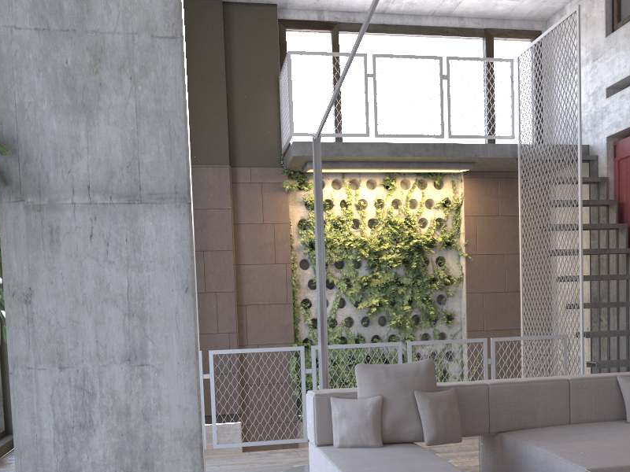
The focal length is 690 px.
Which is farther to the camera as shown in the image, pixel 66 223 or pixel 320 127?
pixel 320 127

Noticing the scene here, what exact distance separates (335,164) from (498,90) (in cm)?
278

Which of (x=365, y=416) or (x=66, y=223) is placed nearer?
(x=66, y=223)

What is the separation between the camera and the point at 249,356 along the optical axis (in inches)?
337

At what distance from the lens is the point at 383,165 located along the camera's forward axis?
8.48 meters

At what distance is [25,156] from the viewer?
1.55 metres

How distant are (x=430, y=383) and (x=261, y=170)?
490 centimetres

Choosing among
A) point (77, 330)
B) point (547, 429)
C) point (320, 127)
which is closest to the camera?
point (77, 330)

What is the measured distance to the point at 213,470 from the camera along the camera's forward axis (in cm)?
575

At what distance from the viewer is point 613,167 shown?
8.29 metres

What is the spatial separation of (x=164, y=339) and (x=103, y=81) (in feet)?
1.89

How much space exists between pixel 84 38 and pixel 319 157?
13.4ft

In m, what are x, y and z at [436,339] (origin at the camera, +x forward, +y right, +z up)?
(9.03, 1.61, -1.36)

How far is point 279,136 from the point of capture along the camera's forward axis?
893 centimetres

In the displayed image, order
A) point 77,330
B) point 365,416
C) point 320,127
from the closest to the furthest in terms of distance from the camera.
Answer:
1. point 77,330
2. point 365,416
3. point 320,127

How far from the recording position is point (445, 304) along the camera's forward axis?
362 inches

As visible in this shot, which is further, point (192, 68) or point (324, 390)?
point (192, 68)

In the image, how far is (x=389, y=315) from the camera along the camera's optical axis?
9.04 m

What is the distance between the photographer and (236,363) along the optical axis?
8.40 metres

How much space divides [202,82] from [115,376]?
7.56 meters

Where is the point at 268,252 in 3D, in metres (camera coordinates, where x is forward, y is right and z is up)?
(8.74, -0.59, -0.21)

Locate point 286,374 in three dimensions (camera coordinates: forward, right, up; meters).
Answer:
(8.60, -0.37, -1.74)

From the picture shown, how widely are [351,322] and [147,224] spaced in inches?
303
